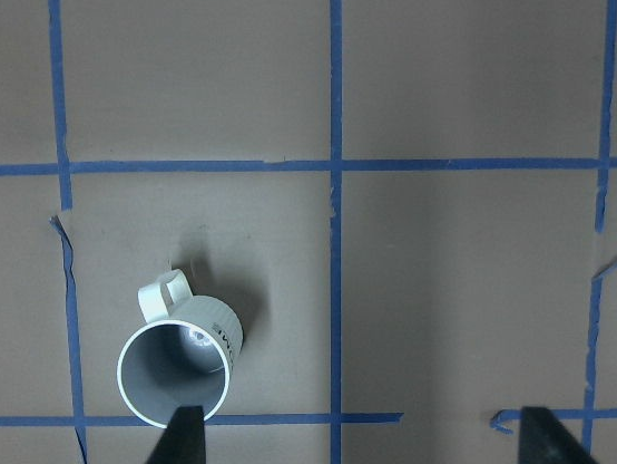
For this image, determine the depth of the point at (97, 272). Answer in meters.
The point at (97, 272) sits about 0.455 m away.
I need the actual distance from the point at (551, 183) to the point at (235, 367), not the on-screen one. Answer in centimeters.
Approximately 32.3 cm.
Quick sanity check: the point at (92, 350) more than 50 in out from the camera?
No.
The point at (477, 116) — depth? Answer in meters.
It's roughly 0.435 m from the lens.
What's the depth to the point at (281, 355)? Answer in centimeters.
Around 46.6 cm.
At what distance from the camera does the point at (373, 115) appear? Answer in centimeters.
It's roughly 43.4 cm from the lens.
